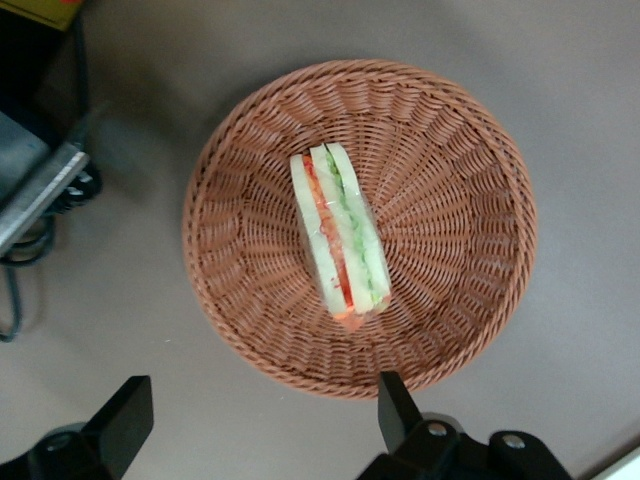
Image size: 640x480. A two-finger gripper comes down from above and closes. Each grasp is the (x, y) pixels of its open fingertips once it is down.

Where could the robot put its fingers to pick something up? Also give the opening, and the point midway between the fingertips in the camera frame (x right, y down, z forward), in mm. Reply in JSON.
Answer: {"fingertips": [[302, 275], [399, 246]], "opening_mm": 73, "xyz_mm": [20, 12, 280]}

